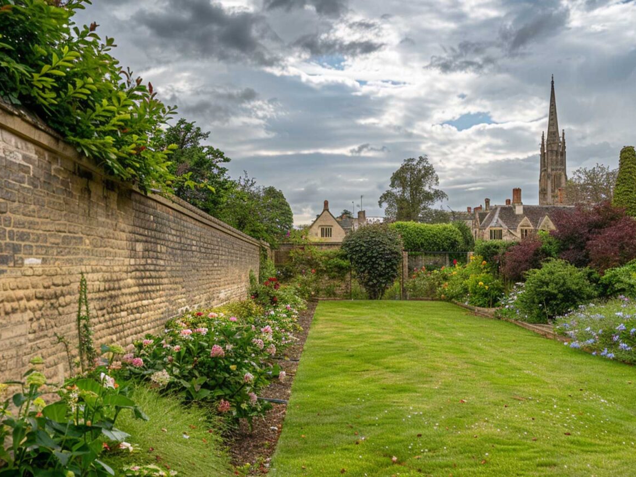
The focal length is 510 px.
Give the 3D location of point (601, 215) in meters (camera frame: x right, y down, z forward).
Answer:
(7.77, -0.64, 13.90)

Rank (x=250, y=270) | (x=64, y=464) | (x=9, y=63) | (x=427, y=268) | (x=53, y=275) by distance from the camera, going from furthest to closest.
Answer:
(x=427, y=268) > (x=250, y=270) > (x=53, y=275) > (x=9, y=63) > (x=64, y=464)

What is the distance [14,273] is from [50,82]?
1.50 m

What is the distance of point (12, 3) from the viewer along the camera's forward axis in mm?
3729

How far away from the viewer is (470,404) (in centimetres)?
579

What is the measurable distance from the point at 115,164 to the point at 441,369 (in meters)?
5.40

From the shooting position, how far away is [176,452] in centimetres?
373

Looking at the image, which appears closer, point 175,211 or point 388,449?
point 388,449

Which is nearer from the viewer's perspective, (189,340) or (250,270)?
(189,340)

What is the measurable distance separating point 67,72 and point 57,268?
1685 mm

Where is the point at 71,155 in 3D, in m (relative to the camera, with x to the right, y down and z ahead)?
(-2.26, -0.76, 4.71)

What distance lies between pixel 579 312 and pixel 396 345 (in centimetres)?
448

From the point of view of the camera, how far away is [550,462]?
4.14m

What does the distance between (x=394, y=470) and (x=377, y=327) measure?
349 inches

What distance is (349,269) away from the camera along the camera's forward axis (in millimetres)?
21859

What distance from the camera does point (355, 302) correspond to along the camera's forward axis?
19998 mm

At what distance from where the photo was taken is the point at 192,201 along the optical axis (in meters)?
18.8

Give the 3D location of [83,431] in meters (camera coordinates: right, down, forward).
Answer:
(-1.33, 1.10, 2.92)

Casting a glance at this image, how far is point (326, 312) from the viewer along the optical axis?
16.8 m

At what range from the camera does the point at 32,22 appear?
12.8 feet

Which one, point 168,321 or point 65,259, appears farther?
point 168,321

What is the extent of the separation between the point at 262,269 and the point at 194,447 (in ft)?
51.0

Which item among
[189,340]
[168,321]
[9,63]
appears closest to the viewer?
[9,63]
